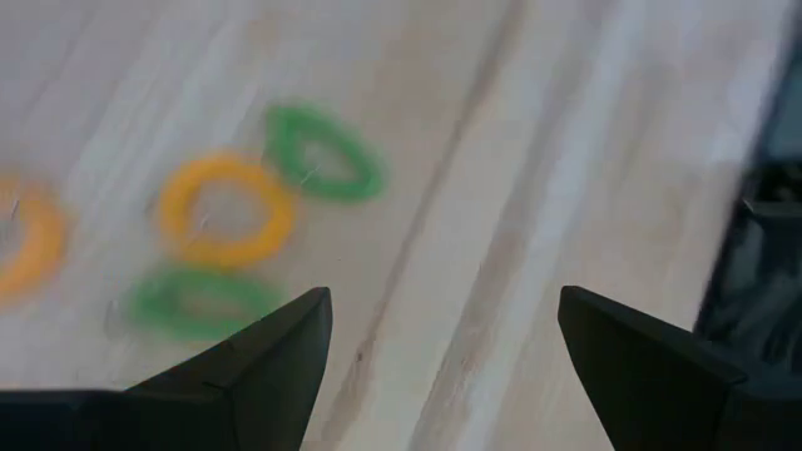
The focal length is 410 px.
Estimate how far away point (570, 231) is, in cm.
24.5
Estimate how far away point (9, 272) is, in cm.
14.3
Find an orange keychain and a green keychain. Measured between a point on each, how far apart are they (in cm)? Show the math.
Orange keychain: at (198, 248), depth ≈ 16.7 cm
Green keychain: at (298, 125), depth ≈ 18.3 cm
Gap across the image ≈ 6.6 cm
Depth gap = 18.3 - 16.7 = 1.6 cm
Straight-line distance = √(gap across the image² + depth gap²) = √(6.6² + 1.6²) = 6.8 cm
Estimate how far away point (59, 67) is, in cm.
14.9
